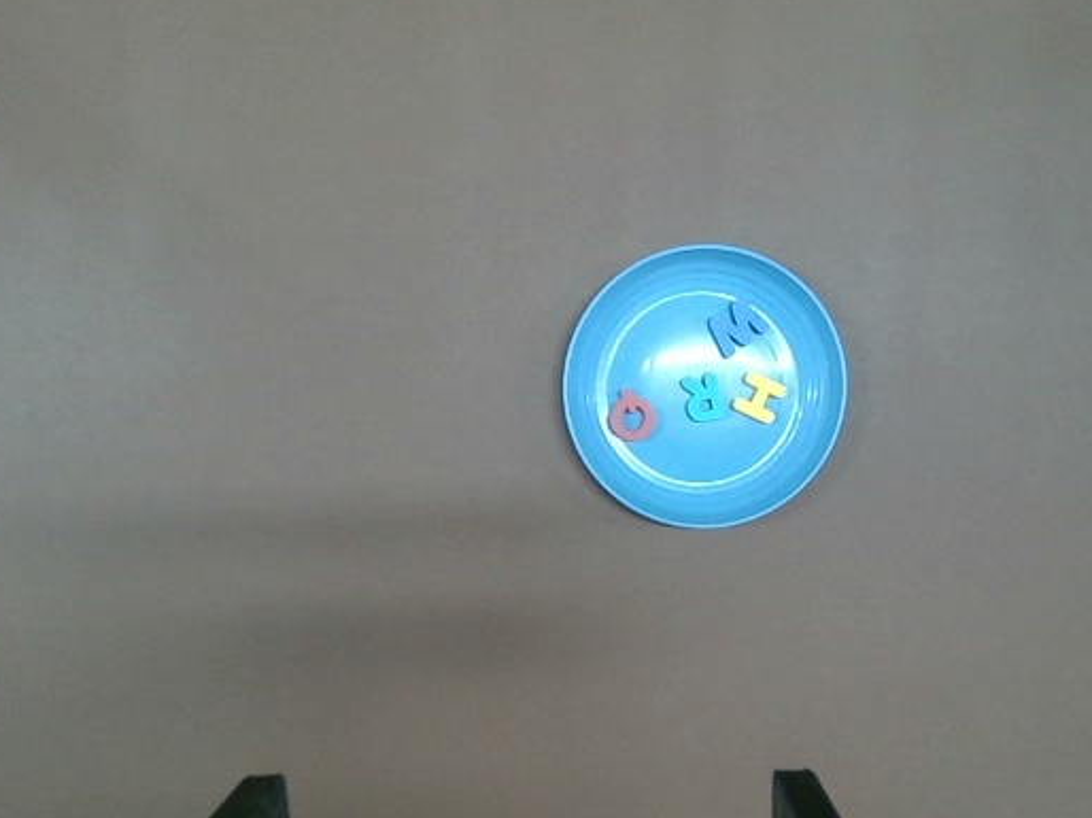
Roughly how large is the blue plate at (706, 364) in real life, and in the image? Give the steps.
True size ≈ 19.9 cm
Edge pixels: (604, 487), (807, 284)
Size in pixels = √((807 − 604)² + (487 − 284)²) = 287 px
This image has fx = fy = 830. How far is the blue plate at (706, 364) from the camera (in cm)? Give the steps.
Distance = focal length × true size / size in pixels = 830 × 19.9 / 287 = 57.6 cm
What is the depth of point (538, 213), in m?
0.58
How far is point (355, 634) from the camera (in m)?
0.62
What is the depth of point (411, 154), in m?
0.58
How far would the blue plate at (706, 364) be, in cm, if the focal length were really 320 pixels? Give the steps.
Distance = focal length × true size / size in pixels = 320 × 19.9 / 287 = 22.2 cm
